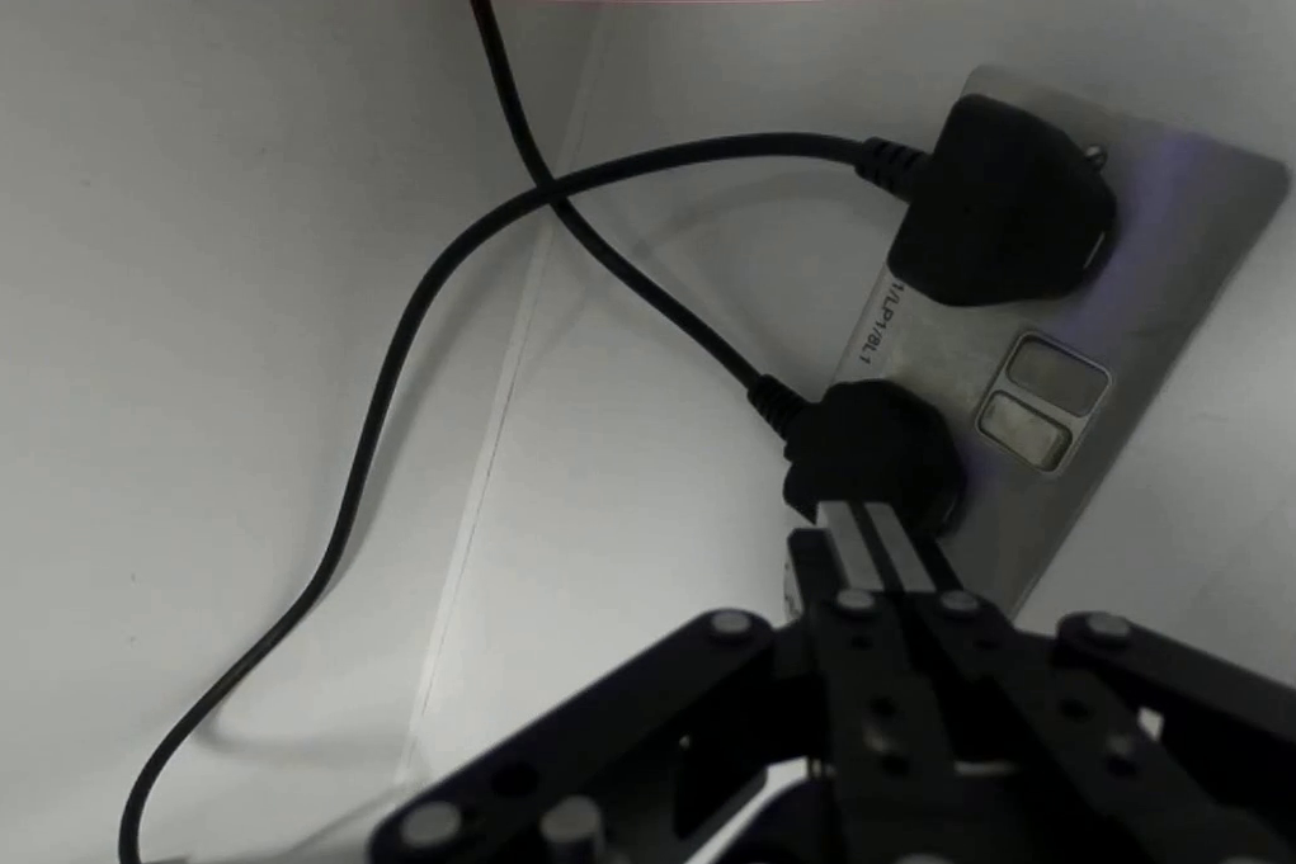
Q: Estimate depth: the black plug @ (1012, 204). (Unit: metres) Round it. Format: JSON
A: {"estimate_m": 0.21}
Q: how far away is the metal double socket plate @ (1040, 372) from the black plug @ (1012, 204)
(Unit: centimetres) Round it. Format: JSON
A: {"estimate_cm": 5}
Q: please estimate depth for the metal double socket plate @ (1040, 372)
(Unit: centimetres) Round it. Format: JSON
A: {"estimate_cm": 23}
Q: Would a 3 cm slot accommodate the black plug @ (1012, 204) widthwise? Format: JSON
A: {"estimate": false}
